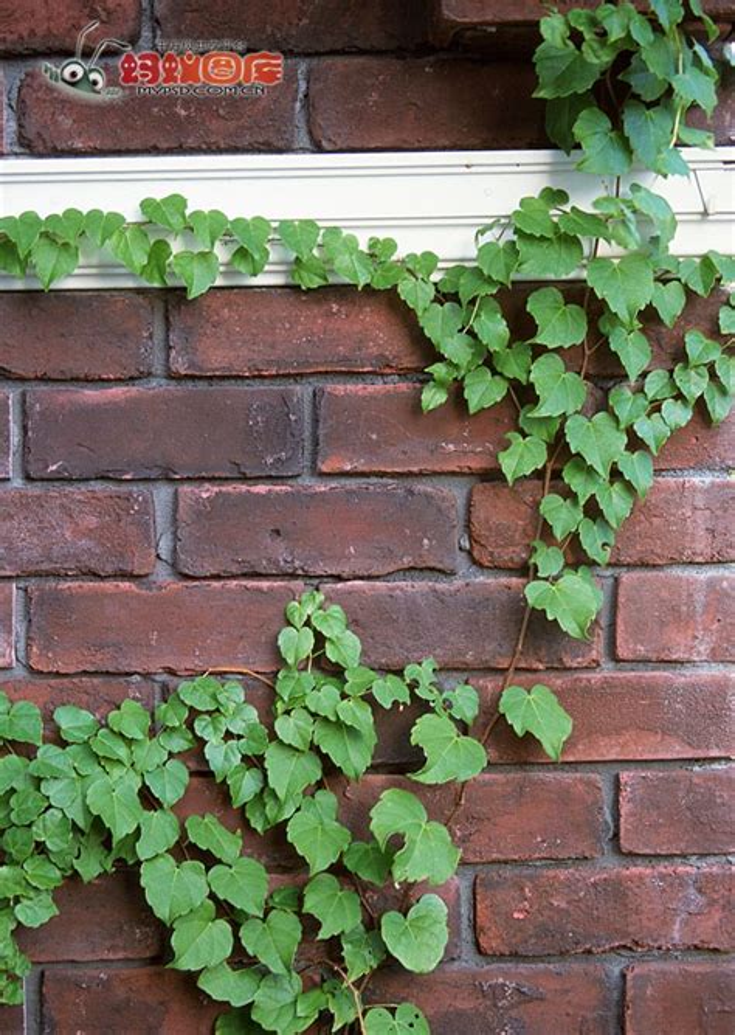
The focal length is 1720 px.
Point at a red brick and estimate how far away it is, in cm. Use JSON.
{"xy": [154, 121], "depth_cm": 125.7}
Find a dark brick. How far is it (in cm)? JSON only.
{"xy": [163, 433], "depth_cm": 127.6}
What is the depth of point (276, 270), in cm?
126.2
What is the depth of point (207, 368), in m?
1.27
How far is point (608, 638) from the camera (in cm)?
129.6
